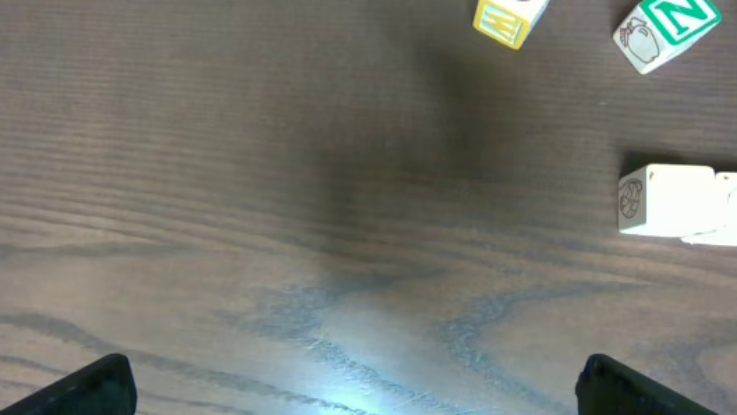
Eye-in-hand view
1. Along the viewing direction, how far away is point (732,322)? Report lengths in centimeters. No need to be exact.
approx. 23 centimetres
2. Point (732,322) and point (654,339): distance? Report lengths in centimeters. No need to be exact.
approx. 4 centimetres
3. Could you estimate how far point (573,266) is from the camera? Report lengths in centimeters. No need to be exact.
approx. 24 centimetres
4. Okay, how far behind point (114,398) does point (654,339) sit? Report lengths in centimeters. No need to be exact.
approx. 14 centimetres
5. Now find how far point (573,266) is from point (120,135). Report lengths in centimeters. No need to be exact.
approx. 27 centimetres
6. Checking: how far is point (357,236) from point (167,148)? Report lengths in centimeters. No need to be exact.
approx. 13 centimetres
